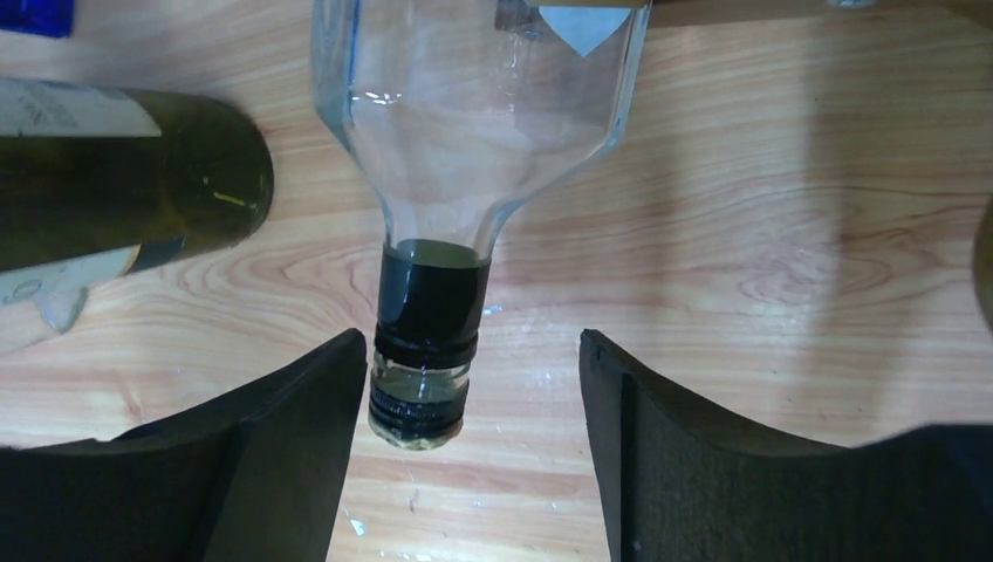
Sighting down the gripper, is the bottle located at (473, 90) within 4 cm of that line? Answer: nope
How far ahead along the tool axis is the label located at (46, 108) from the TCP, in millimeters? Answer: The remaining forward travel before the fingers are even with the label located at (46, 108) is 63 mm.
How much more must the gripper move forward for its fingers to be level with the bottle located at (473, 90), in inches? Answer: Counting only the direction the gripper points, the bottle located at (473, 90) is ahead of the jaw tips by 0.5 in.
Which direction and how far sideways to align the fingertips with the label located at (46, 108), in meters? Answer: The lateral shift required before the jaws line up with the label located at (46, 108) is 0.137 m to the left.
